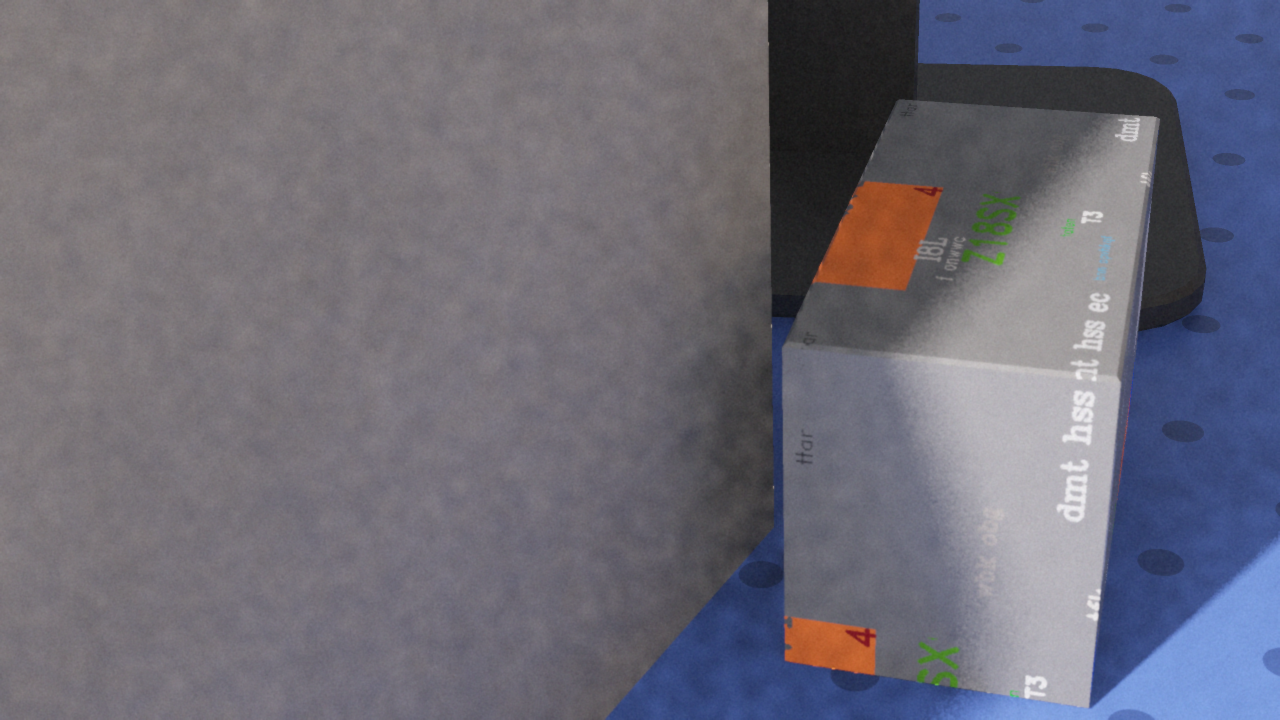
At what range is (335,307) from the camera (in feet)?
0.85

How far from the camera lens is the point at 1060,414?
0.33 m

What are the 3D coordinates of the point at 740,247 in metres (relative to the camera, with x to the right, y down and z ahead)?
(0.020, -0.023, 0.368)

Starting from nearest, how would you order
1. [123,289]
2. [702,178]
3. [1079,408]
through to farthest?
[123,289] → [1079,408] → [702,178]

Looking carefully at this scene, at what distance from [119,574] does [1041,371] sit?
0.17 meters

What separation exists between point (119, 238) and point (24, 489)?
3.2 centimetres

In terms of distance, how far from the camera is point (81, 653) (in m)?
0.23

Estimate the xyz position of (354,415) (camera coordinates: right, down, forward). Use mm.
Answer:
(-42, 8, 268)

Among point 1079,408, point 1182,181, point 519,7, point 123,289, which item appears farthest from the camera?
point 1182,181

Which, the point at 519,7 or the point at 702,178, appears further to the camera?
the point at 702,178

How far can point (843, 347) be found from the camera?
0.33m

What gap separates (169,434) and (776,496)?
214mm

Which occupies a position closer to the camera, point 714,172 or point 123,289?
point 123,289

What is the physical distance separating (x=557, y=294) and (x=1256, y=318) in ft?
0.82

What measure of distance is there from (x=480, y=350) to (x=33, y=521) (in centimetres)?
9.1

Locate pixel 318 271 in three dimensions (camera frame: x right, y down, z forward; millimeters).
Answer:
(-44, -12, 253)

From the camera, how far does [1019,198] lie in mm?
384

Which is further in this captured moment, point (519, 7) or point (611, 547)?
point (611, 547)

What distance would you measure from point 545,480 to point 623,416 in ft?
0.09

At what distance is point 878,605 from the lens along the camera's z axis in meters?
0.36

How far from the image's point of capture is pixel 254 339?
244 millimetres

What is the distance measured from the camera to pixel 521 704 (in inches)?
13.04

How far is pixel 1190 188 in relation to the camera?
0.54m
